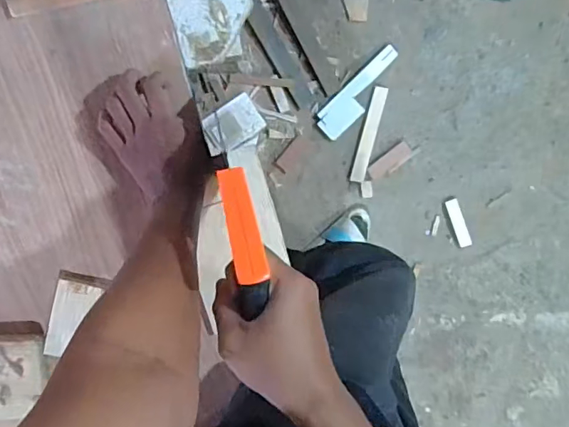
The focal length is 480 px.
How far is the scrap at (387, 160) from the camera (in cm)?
132.3
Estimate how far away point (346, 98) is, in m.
1.269
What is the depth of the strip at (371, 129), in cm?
130.9
